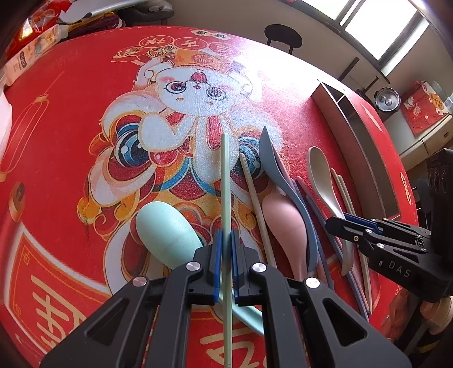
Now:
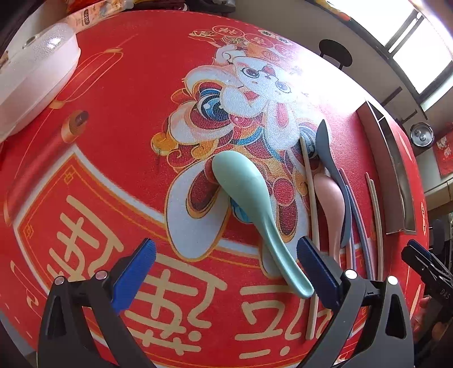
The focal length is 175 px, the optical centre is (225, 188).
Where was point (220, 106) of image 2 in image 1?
[139, 145]
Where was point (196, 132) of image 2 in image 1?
[115, 188]
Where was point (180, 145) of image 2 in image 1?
[102, 208]
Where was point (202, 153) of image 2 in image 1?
[125, 212]
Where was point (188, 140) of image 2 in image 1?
[109, 200]
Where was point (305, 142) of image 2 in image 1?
[247, 159]
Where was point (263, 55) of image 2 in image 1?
[193, 59]
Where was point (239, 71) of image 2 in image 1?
[163, 89]
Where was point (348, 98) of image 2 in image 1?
[300, 84]
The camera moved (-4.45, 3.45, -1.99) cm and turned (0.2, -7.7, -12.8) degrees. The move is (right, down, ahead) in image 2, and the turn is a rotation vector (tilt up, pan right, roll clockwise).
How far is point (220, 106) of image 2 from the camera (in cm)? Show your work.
Same point in image 1: (139, 145)
Lens distortion: too large to triangulate
Depth: about 17.6 cm
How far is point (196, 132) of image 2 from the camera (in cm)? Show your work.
Same point in image 1: (115, 188)
Lens distortion: too large to triangulate
Depth: about 15.8 cm
